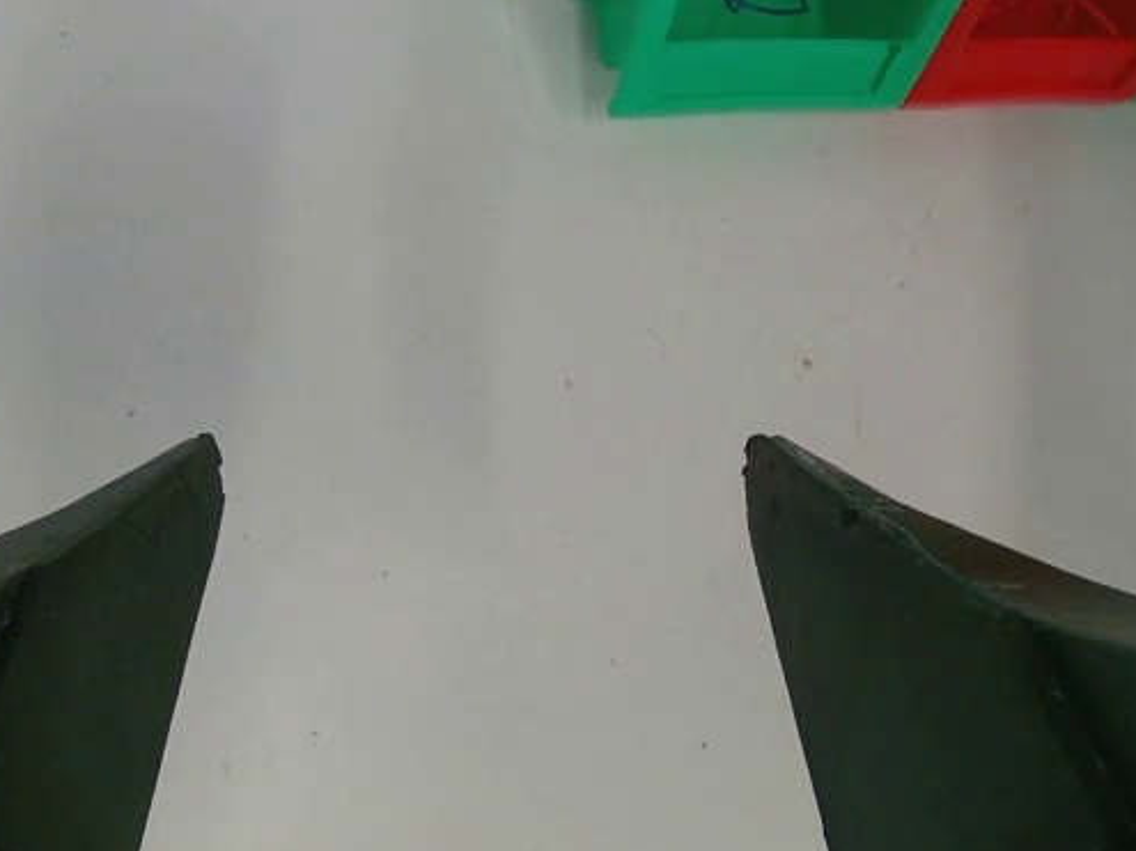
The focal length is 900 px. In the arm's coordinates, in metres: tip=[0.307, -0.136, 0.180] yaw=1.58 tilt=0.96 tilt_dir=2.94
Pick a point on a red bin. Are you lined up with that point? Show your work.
Red bin: pixel (1033, 69)
Where the gripper would land if it went straight down: (349, 430)
Error right in the picture ~ 0.260 m
Error up in the picture ~ 0.137 m
Picture right, in the arm's axes = (cos(yaw), sin(yaw)) = (cos(1.58), sin(1.58)) = (-0.009, 1.000)
Picture up, in the arm's axes = (-sin(yaw), cos(yaw)) = (-1.000, -0.009)
Move = error right * picture right + error up * picture up = 0.260 * (-0.009, 1.000) + 0.137 * (-1.000, -0.009) = (-0.139, 0.259) m
Goal = tip + move = (0.307, -0.136) + (-0.139, 0.259) = (0.168, 0.123) m
Distance to move = sqrt((-0.139)**2 + 0.259**2) = 0.294 m
Lined up (within 0.02 m)? 0.294 >= 0.02, so no
